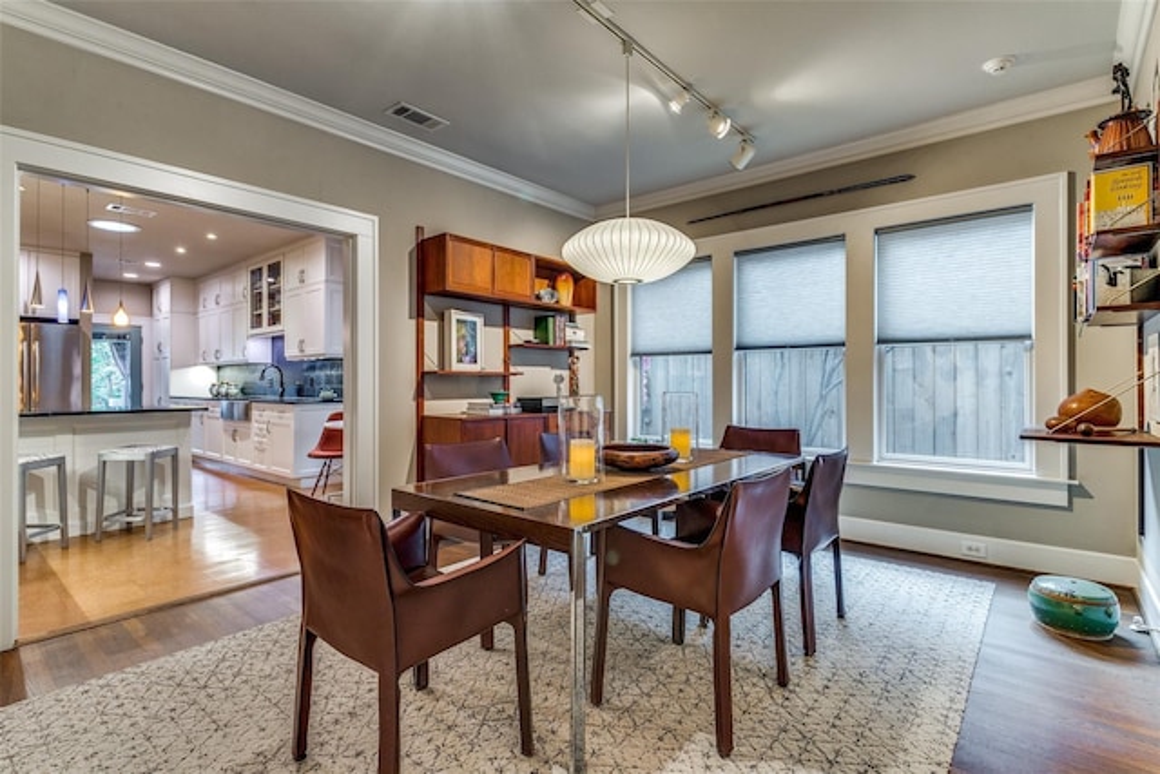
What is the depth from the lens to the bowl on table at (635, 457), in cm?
238.3
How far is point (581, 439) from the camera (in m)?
2.102
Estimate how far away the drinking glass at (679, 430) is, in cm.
275.1
